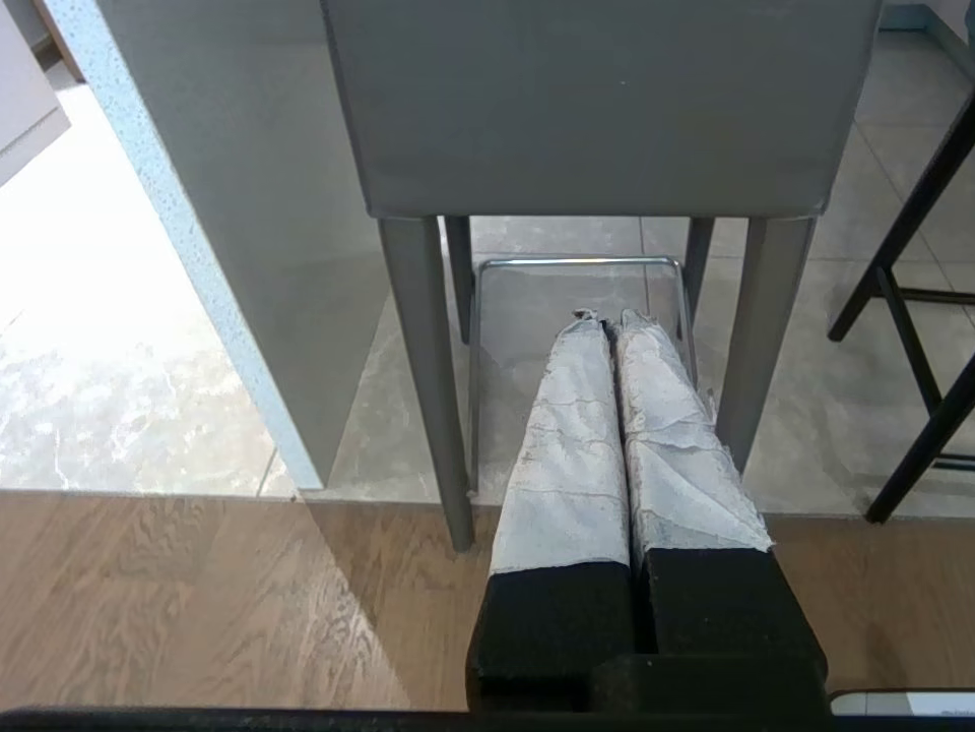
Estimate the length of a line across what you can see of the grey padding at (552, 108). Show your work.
Actual size ≈ 37.3 cm
Edges: (344, 108), (853, 108)
Size in pixels = 853 - 344 = 509 px
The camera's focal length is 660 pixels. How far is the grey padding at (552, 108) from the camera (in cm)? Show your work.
Distance = focal length · actual size / size in pixels = 660 · 37.3 / 509 = 48.4 cm
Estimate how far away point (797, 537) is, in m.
0.946
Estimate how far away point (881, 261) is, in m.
1.053
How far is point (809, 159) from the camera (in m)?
0.508
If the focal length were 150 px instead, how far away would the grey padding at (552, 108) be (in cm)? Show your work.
Distance = focal length · actual size / size in pixels = 150 · 37.3 / 509 = 11.0 cm
